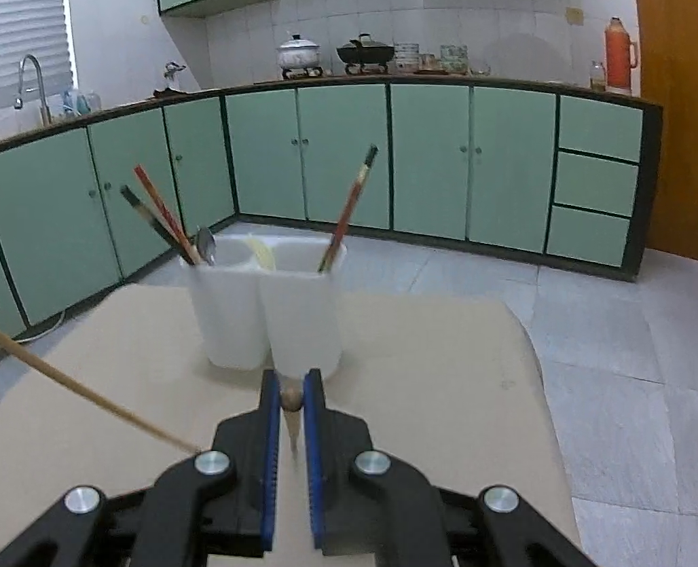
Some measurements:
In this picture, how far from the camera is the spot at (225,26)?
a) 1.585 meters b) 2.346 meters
b
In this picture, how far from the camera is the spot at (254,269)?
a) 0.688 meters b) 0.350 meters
b
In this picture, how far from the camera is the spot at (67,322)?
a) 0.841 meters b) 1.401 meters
b
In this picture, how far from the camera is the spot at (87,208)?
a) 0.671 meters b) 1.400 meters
b
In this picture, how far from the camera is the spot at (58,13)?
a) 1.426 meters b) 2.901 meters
a
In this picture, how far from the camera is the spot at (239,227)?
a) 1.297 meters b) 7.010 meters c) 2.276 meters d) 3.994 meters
c
